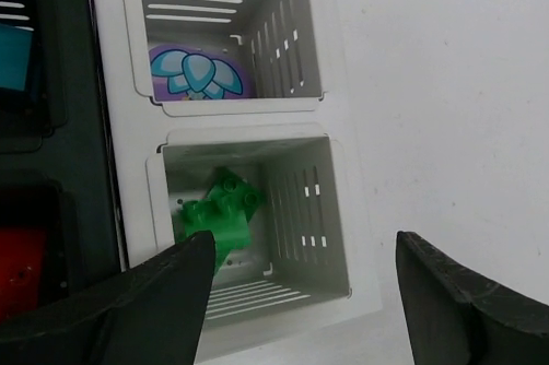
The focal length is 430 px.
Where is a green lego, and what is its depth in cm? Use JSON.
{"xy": [225, 216], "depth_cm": 25.3}
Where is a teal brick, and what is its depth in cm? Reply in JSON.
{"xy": [1, 57], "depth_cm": 20.6}
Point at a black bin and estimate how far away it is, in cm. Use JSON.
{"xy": [66, 160], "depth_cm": 15.2}
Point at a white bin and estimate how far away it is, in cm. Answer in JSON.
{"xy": [307, 57], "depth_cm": 20.6}
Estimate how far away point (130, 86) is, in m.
0.163
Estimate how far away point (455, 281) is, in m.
0.097
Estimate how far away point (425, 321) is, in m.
0.109
